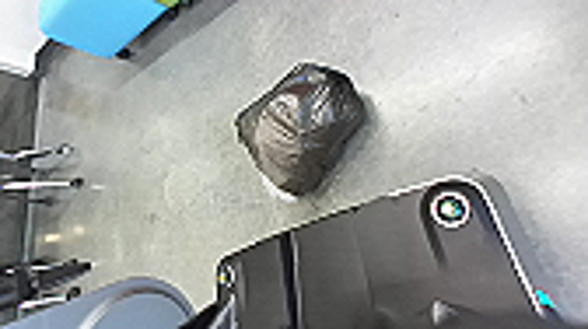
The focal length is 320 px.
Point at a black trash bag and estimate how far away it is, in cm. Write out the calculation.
Position in the image: (295, 127)
Endpoints: (260, 169), (349, 80)
Span in the image = sqrt((349 - 260)^2 + (169 - 80)^2) = 126 px
Physical span ≈ 33.6 cm
Distance from the camera = focal length * physical span / span in the image = 320 * 33.6 / 126 = 85.3 cm
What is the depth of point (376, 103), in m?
0.90
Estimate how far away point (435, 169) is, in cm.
79.1
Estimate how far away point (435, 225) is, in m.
0.51
